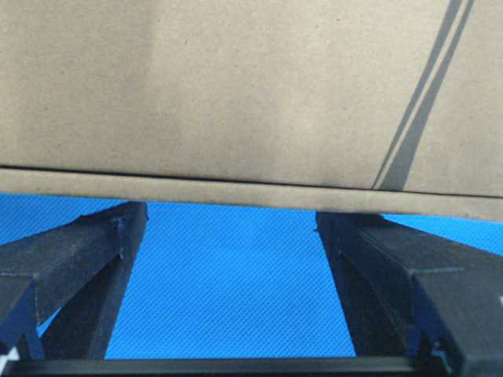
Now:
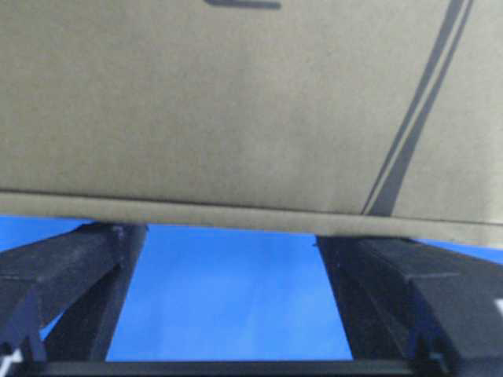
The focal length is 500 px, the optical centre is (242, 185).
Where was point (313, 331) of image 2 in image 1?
out of view
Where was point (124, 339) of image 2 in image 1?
out of view
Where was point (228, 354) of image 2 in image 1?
out of view
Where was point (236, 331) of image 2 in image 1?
out of view
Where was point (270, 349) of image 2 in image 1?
out of view
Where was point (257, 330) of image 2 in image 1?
out of view
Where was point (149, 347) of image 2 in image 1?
out of view
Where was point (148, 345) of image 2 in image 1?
out of view
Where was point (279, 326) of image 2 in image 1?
out of view
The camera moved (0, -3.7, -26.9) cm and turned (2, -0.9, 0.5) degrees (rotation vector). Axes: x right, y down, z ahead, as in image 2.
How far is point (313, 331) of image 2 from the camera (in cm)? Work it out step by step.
Match in image 1: out of view, so can't triangulate
Depth ≈ 38.9 cm
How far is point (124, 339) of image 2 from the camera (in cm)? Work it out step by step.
Match in image 1: out of view, so can't triangulate
Depth ≈ 38.9 cm
